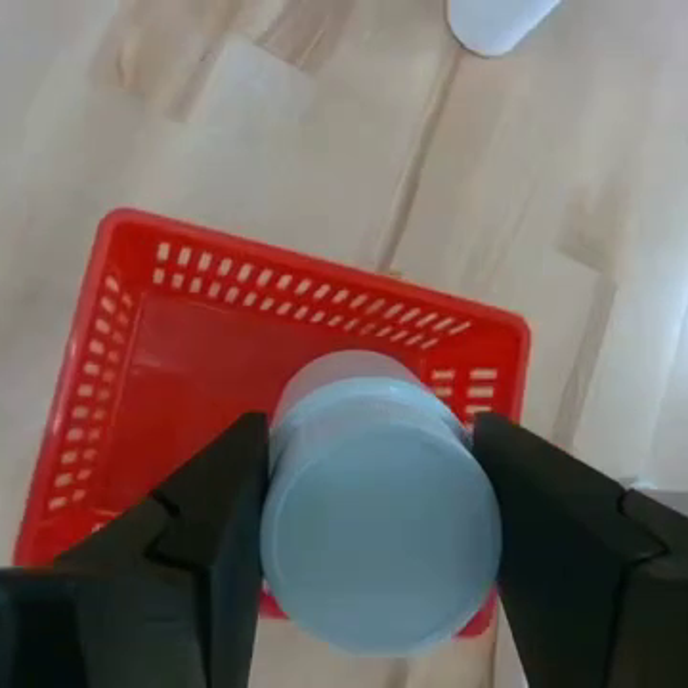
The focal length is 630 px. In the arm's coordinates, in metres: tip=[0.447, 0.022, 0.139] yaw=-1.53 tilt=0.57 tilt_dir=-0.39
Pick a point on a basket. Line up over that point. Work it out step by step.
Basket: at (211, 308)
Going straight down, the gripper lands at: (387, 448)
Error right in the picture ~ -0.020 m
Error up in the picture ~ 0.052 m
Picture right, in the arm's axes = (cos(yaw), sin(yaw)) = (cos(-1.53), sin(-1.53)) = (0.041, -0.999)
Picture up, in the arm's axes = (-sin(yaw), cos(yaw)) = (0.999, 0.041)
Move = error right * picture right + error up * picture up = -0.020 * (0.041, -0.999) + 0.052 * (0.999, 0.041) = (0.051, 0.022) m
New position = tip + move = (0.447, 0.022) + (0.051, 0.022) = (0.498, 0.044) m
Distance to move = sqrt(0.051**2 + 0.022**2) = 0.056 m
Lined up before the move (within 0.02 m)? 0.056 >= 0.02, so no
